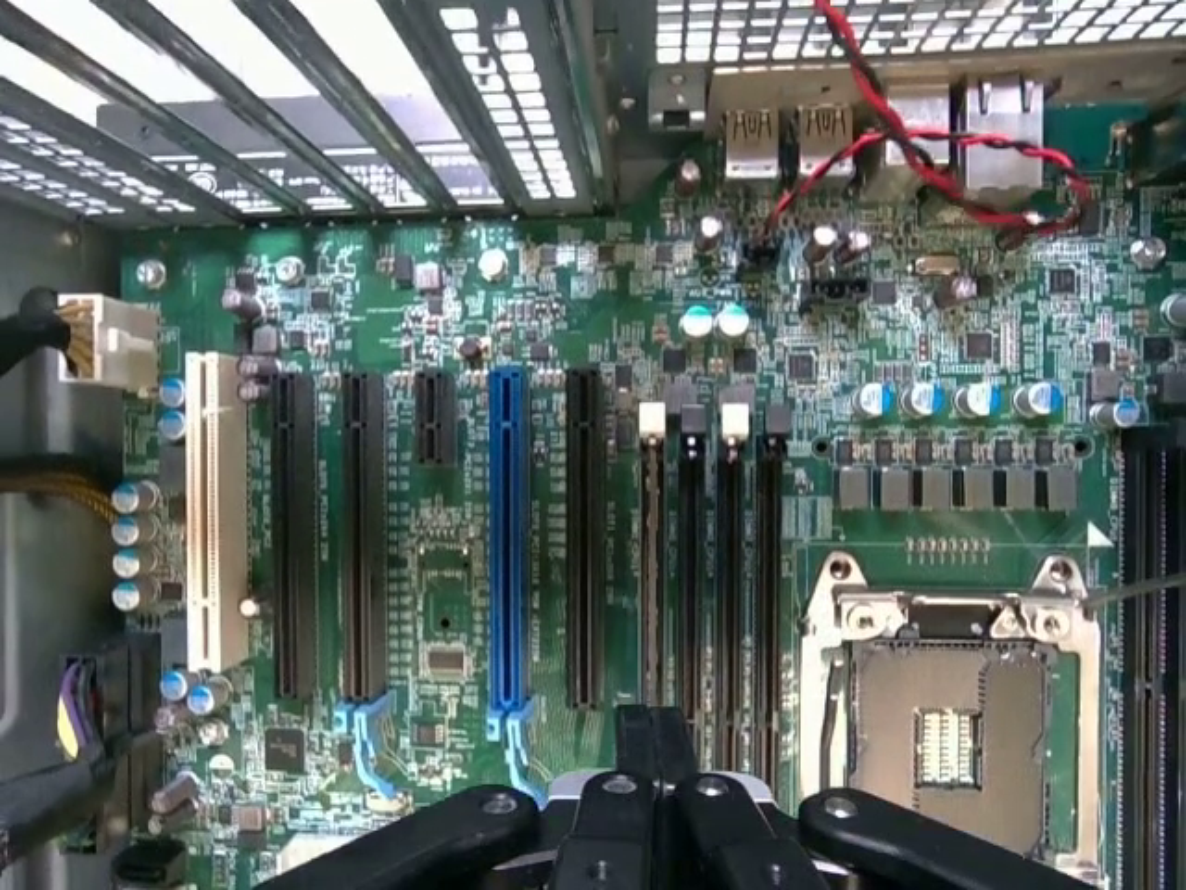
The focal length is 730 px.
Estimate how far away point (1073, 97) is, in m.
0.17
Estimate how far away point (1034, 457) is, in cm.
19.0
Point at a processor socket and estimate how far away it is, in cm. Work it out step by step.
Pixel: (946, 724)
Endpoints: (799, 713), (1099, 718)
Span in pixels = sqrt((1099 - 799)^2 + (718 - 713)^2) = 300 px
True span ≈ 7.8 cm
Depth = focal length * true span / span in pixels = 730 * 7.8 / 300 = 19.0 cm
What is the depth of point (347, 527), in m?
0.20
